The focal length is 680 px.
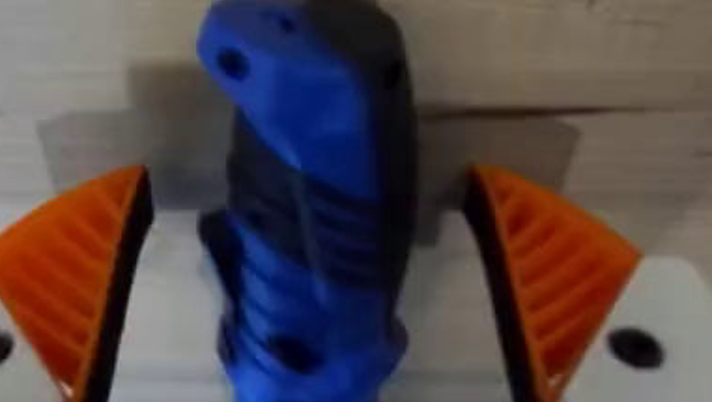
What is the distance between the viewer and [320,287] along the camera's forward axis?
0.499 ft

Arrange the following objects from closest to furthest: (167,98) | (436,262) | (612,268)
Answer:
(612,268)
(167,98)
(436,262)

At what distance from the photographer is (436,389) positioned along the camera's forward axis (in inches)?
10.51

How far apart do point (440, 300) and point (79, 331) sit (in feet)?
0.44

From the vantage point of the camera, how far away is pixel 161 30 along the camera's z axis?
0.17 metres

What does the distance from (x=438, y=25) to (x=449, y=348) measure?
0.415 ft

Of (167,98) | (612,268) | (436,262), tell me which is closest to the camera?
(612,268)

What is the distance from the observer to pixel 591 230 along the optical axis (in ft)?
0.53

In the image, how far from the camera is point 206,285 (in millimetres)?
228

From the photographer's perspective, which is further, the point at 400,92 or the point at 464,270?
the point at 464,270

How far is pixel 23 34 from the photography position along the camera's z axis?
0.552 feet

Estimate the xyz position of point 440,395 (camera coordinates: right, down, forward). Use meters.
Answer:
(0.032, 0.074, 0.269)

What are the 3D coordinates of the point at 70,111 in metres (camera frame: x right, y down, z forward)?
(-0.080, -0.025, 0.183)

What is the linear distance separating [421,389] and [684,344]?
15.1cm

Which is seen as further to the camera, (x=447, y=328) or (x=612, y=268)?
(x=447, y=328)

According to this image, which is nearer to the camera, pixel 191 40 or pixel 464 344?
pixel 191 40

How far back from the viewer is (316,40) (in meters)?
0.17

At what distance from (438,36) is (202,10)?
59mm

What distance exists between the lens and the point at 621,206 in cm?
21.0

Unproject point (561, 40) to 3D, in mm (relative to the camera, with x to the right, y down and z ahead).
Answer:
(51, -40, 175)

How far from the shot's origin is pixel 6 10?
16.4 cm

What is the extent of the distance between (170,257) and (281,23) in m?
0.09

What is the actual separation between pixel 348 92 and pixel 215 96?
3.8 cm
